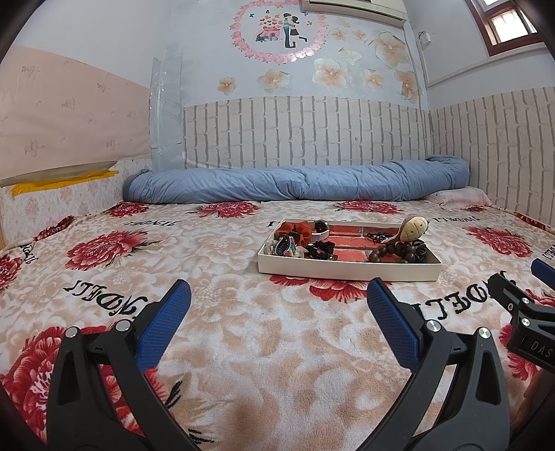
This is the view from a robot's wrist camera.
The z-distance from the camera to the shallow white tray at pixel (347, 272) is 327 millimeters.
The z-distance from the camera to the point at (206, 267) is 374 millimeters.
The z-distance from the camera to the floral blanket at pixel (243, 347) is 201 millimeters.
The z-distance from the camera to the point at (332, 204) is 901 millimeters.
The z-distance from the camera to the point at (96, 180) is 772 millimeters.
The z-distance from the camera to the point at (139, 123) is 1088 millimeters.
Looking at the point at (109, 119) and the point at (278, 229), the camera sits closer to the point at (278, 229).
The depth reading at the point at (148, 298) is 267 millimeters.
